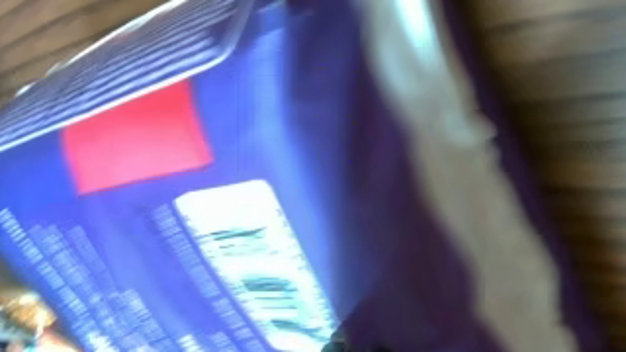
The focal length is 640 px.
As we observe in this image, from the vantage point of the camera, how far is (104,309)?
0.489 ft

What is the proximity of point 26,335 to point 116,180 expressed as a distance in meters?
0.207

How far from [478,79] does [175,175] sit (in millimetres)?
57

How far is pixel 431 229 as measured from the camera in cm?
10.4

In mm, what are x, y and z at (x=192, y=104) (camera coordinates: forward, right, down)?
(96, -18, -11)

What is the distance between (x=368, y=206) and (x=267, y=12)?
0.032m

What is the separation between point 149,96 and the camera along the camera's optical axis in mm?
100

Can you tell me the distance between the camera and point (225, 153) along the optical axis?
9.7cm

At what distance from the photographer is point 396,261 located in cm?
10.1

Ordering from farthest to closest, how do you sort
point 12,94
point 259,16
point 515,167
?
point 12,94 → point 515,167 → point 259,16

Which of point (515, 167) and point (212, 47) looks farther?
point (515, 167)

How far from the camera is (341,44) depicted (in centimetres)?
9.2

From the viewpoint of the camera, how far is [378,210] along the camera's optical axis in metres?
0.098

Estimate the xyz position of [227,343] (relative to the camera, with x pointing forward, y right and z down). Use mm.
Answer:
(127, -16, 33)

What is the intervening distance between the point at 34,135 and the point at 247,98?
0.058 m

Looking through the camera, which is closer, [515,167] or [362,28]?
[362,28]

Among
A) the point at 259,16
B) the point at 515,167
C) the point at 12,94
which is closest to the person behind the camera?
the point at 259,16

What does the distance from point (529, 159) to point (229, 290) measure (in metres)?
0.065

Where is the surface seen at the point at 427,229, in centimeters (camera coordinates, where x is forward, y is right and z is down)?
(10.4, 1.9, 0.9)

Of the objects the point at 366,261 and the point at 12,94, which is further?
the point at 12,94

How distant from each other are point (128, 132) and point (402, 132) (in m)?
0.045

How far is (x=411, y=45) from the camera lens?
0.099 metres

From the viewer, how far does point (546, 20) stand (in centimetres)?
10.9
